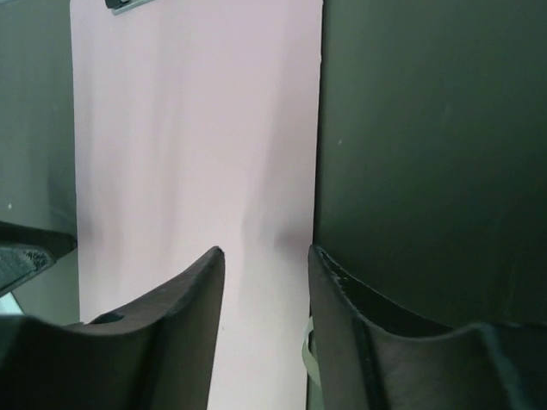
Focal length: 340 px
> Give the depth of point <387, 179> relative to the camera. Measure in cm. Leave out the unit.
13.1
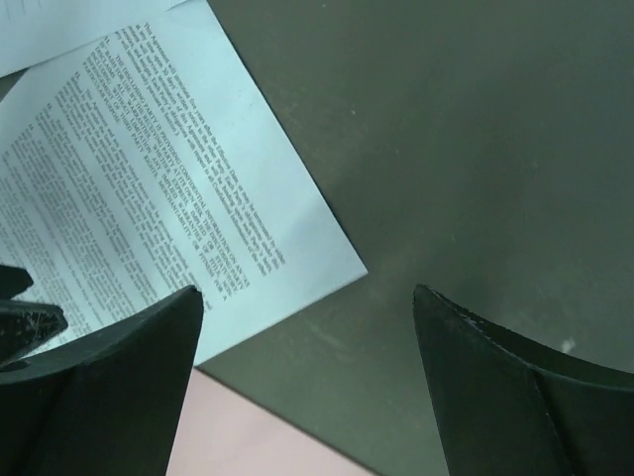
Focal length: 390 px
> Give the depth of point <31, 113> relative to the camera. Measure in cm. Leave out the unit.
24.9
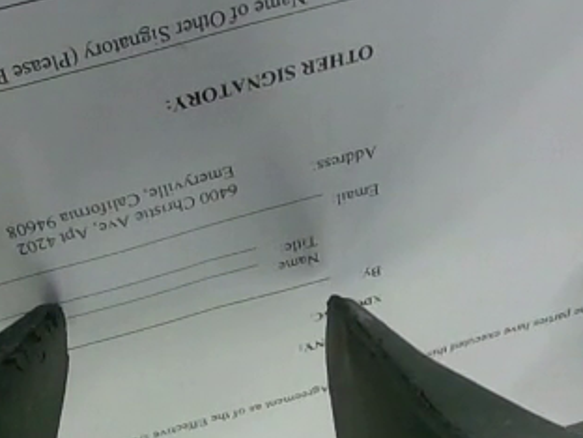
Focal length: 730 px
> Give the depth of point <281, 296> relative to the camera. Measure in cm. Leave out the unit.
16.1
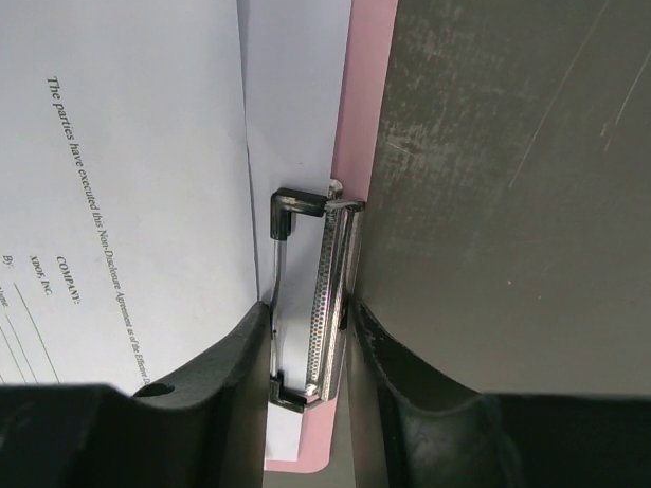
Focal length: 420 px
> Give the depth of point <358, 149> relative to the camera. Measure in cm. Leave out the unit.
11.9
